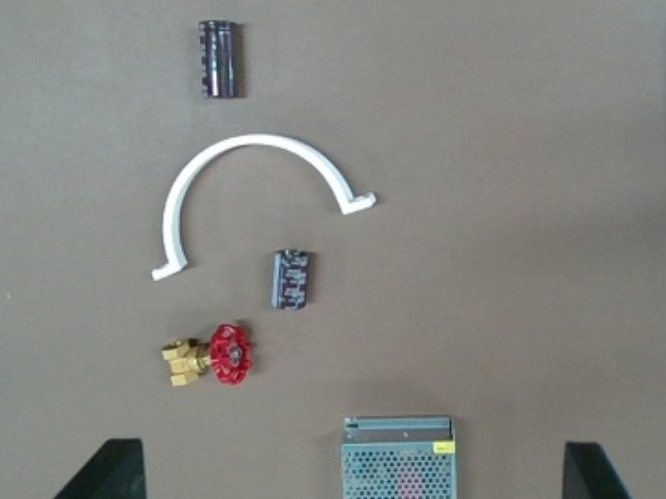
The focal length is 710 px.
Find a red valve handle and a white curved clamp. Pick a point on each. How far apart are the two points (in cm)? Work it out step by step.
Red valve handle: pixel (232, 342), depth ≈ 60.6 cm
White curved clamp: pixel (349, 204), depth ≈ 59.4 cm
Offset in the image plane ≈ 15.5 cm
Depth offset = 60.6 − 59.4 = 1.2 cm
Distance = √(offset in the image plane² + depth offset²) = √(15.5² + 1.2²) = 15.5 cm
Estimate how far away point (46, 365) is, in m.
0.64
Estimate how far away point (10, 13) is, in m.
0.59
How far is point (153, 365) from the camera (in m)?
0.64
